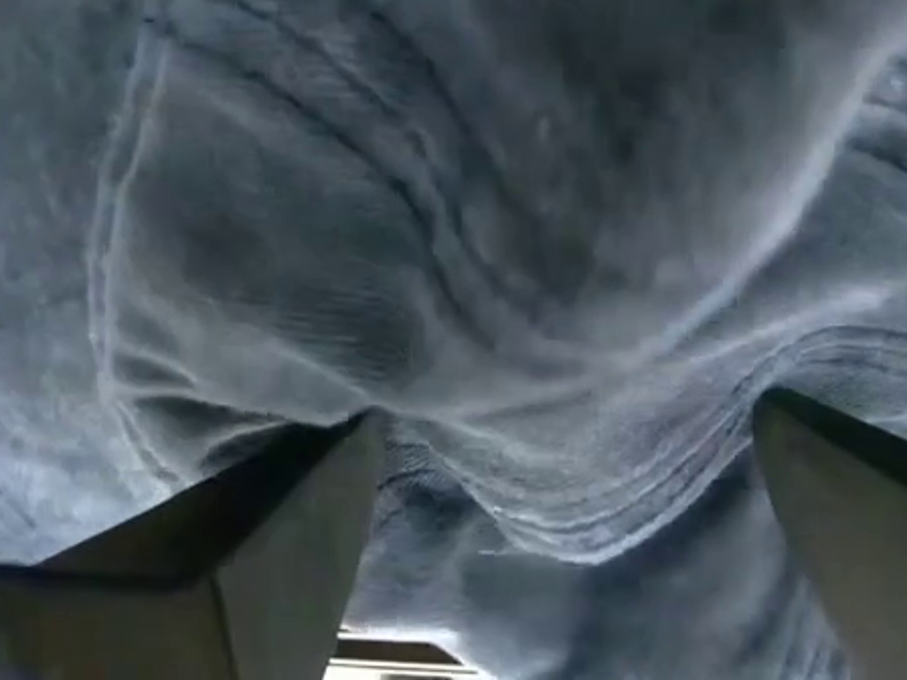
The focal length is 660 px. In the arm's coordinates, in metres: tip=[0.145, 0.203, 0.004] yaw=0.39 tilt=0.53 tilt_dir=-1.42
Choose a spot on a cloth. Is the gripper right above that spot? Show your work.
Cloth: pixel (547, 256)
Spot straight below the gripper: (585, 427)
Offset right in the picture ≈ -0.008 m
Offset up in the picture ≈ 0.036 m
Picture right, in the arm's axes = (cos(yaw), sin(yaw)) = (cos(0.39), sin(0.39)) = (0.925, 0.380)
Picture up, in the arm's axes = (-sin(yaw), cos(yaw)) = (-0.380, 0.925)
Move = offset right × picture right + offset up × picture up = -0.008 × (0.925, 0.380) + 0.036 × (-0.380, 0.925) = (-0.021, 0.030) m
New position = tip + move = (0.145, 0.203) + (-0.021, 0.030) = (0.124, 0.233) m
Distance to move = √((-0.021)² + 0.030²) = 0.037 m
Lined up (within 0.02 m)? 0.037 ≥ 0.02, so no
